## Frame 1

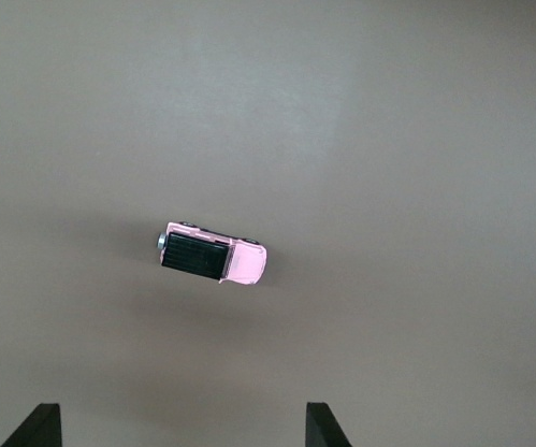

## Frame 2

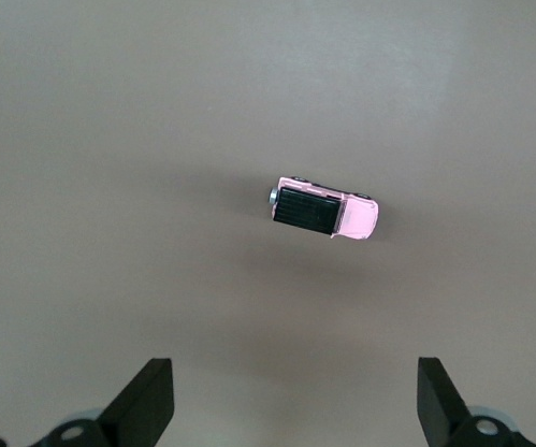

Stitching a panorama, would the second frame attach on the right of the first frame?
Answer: no
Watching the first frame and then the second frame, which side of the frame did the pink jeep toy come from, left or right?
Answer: left
